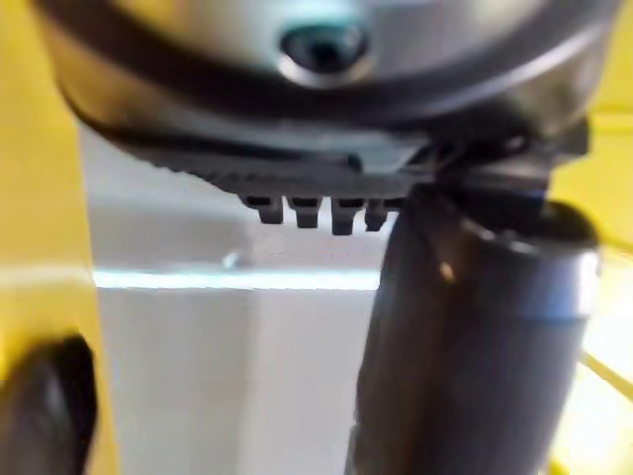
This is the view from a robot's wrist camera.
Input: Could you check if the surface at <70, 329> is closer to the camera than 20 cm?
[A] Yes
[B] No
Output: A
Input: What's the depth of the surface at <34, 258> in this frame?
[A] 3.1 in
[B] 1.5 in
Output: A
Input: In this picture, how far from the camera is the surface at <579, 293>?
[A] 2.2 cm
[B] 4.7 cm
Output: B
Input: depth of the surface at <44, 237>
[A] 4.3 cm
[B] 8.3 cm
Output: B
